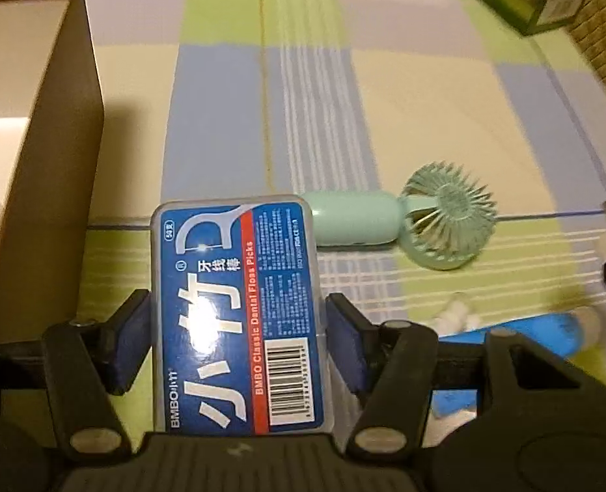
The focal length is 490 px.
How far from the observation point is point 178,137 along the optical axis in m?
0.325

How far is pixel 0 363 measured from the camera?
84 millimetres

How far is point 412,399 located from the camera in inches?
3.04

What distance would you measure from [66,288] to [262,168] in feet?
0.500

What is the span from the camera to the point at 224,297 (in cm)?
14.6

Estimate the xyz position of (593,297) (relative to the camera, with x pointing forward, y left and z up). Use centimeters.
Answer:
(31.5, -21.7, -4.4)

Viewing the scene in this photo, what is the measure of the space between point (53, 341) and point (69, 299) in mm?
169

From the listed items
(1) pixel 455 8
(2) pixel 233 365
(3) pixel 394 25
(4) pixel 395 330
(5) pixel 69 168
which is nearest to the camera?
(4) pixel 395 330

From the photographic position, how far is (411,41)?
0.420m

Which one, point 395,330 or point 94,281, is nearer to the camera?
point 395,330

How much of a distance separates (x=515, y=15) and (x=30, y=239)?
0.507 meters

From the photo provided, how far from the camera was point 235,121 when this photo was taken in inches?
13.38

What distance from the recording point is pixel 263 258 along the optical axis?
5.99 inches

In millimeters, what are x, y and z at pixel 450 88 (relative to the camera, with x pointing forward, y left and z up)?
(396, -132, 133)

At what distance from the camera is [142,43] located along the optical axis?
367 millimetres

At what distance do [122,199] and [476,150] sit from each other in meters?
0.268

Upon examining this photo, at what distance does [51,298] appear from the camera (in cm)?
20.5

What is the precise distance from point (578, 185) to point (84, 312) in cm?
38.7

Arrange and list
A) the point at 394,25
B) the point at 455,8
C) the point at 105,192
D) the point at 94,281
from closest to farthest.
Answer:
the point at 94,281, the point at 105,192, the point at 394,25, the point at 455,8

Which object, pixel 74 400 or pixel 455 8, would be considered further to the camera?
pixel 455 8

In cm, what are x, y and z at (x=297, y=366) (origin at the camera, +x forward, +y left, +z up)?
(14.2, 0.1, -3.6)

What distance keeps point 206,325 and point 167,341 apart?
0.013 metres

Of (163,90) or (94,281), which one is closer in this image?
(94,281)
